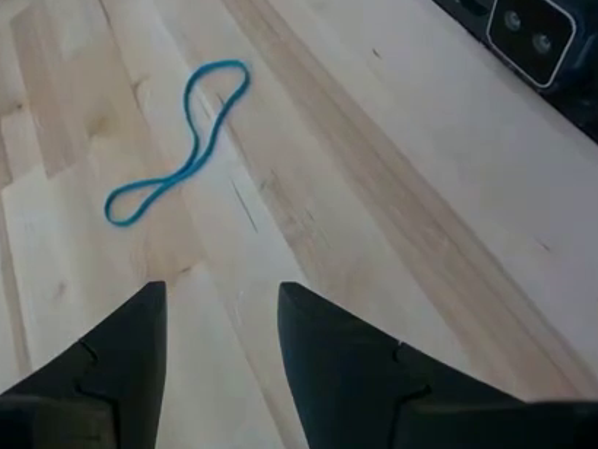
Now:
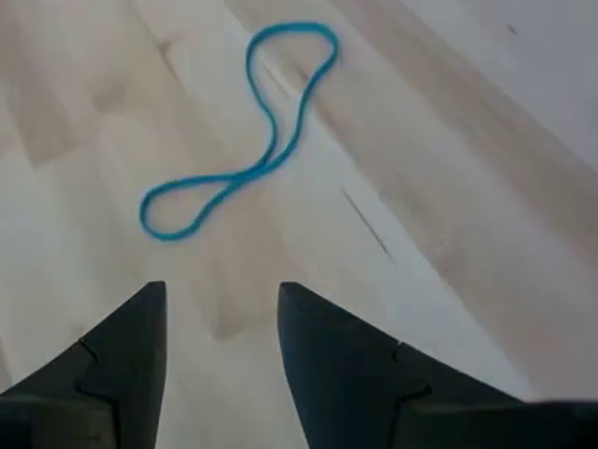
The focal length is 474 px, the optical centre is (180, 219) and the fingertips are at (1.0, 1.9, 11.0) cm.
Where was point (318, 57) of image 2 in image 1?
[234, 85]
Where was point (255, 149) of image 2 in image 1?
[182, 158]
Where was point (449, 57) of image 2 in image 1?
[325, 78]
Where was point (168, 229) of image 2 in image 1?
[121, 218]
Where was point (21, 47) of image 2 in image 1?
[48, 92]
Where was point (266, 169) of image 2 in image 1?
[187, 173]
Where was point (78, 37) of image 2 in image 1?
[83, 82]
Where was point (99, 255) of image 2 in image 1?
[79, 238]
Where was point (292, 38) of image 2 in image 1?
[219, 72]
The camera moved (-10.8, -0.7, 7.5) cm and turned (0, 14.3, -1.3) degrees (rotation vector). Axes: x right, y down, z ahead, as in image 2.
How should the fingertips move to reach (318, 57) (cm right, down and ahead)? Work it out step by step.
Same point in image 1: (234, 85)
Lens distortion: small
With the camera's turn undone = (234, 85) rotated by (0, -14.3, 1.3) degrees = (118, 85)
Parallax in x = 118 - 318 = -200 px
Pixels from centre = 118 - 180 = -62 px
Depth = (focal length × move right - pixels from centre × move ahead) / parallax = (474 × (-10.8) - (-62) × 7.5) / (-200) = (-5119.2 - (-465)) / (-200) = -4654.2 / (-200) = 23.3 cm
Right of the camera = (x - centre x) × depth / focal length = (318 - 180) × 23.3 / 474 = 6.8 cm
Down from the camera = (y - centre y) × depth / focal length = (57 - 219) × 23.3 / 474 = -8.0 cm
From the fingertips = (right, down, depth) - fingertips = (6.8, -8.0, 23.3) - (1.0, 1.9, 11.0) = (5.8, -9.9, 12.3) cm
Would closing now pinch that exact spot? no
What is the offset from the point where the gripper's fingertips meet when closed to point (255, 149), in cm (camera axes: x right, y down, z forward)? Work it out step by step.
Same point in image 1: (182, 158)
Lens distortion: small
With the camera's turn undone = (182, 158) rotated by (0, -14.3, 1.3) degrees = (63, 155)
Parallax in x = 63 - 255 = -192 px
Pixels from centre = 63 - 180 = -117 px
Depth = (focal length × move right - pixels from centre × move ahead) / parallax = (474 × (-10.8) - (-117) × 7.5) / (-192) = (-5119.2 - (-877.5)) / (-192) = -4241.7 / (-192) = 22.1 cm
Right of the camera = (x - centre x) × depth / focal length = (255 - 180) × 22.1 / 474 = 3.5 cm
Down from the camera = (y - centre y) × depth / focal length = (149 - 219) × 22.1 / 474 = -3.3 cm
From the fingertips = (right, down, depth) - fingertips = (3.5, -3.3, 22.1) - (1.0, 1.9, 11.0) = (2.5, -5.2, 11.1) cm
Would closing now pinch that exact spot? no
